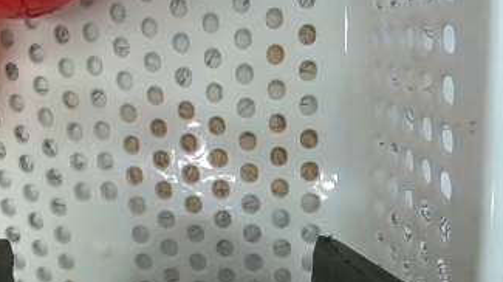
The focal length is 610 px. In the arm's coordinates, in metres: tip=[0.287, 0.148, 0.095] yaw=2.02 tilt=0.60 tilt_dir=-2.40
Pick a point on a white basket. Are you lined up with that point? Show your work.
White basket: at (302, 65)
Spot straight below the gripper: (206, 163)
Error right in the image ≈ 0.032 m
Error up in the image ≈ 0.036 m
Image right, in the arm's axes = (cos(yaw), sin(yaw)) = (cos(2.02), sin(2.02)) = (-0.434, 0.901)
Image up, in the arm's axes = (-sin(yaw), cos(yaw)) = (-0.901, -0.434)
Move = error right × image right + error up × image up = 0.032 × (-0.434, 0.901) + 0.036 × (-0.901, -0.434) = (-0.046, 0.013) m
New position = tip + move = (0.287, 0.148) + (-0.046, 0.013) = (0.241, 0.161) m
Length of the move = √((-0.046)² + 0.013²) = 0.048 m
Lined up (within 0.02 m)? 0.048 ≥ 0.02, so no
